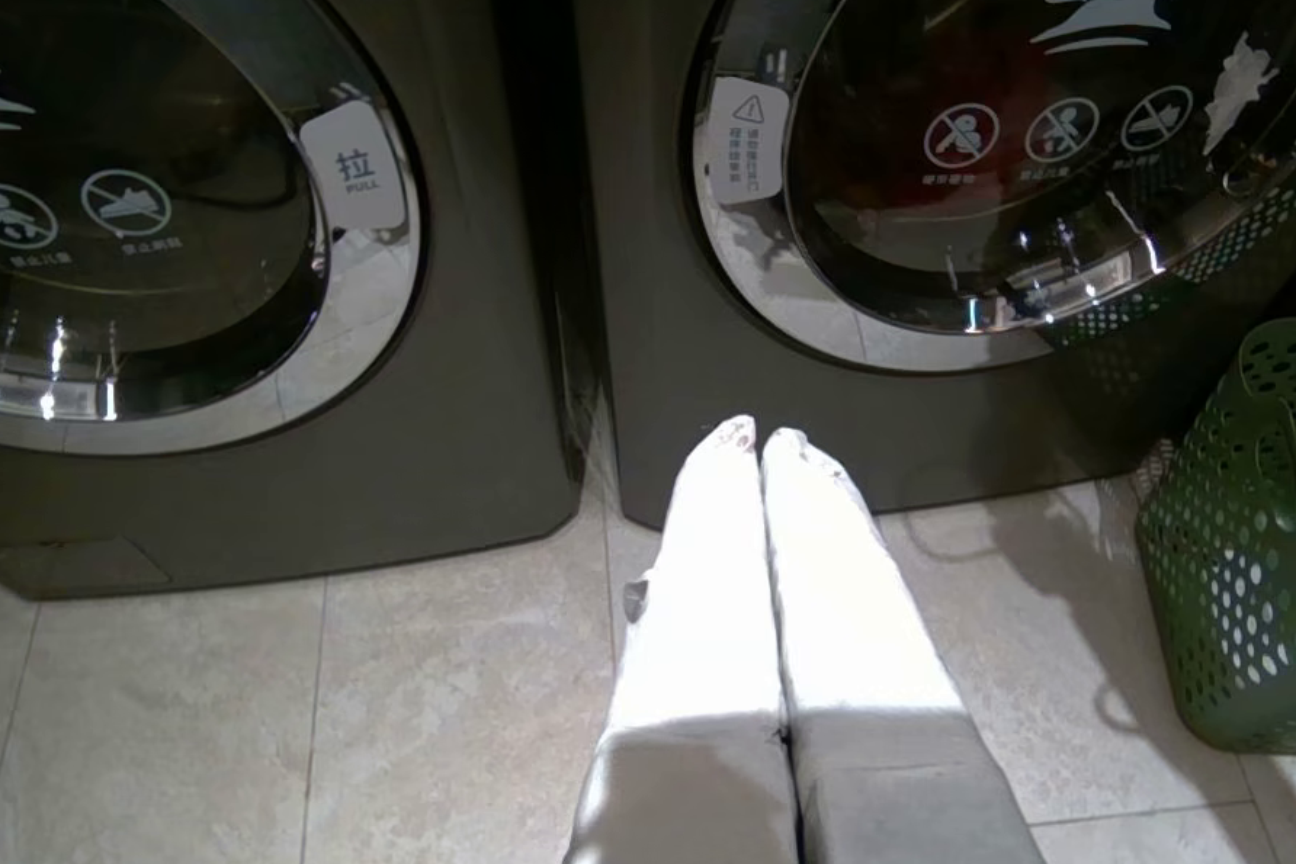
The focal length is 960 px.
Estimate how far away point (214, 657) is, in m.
1.091
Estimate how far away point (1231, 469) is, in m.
0.901
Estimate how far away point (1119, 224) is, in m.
0.789
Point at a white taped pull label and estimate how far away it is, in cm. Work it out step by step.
Position in the image: (345, 137)
Endpoints: (333, 109), (375, 228)
Span in the image = √((375 - 333)² + (228 - 109)²) = 126 px
True span ≈ 8.8 cm
Distance = focal length · true span / span in the image = 960 · 8.8 / 126 = 67.0 cm
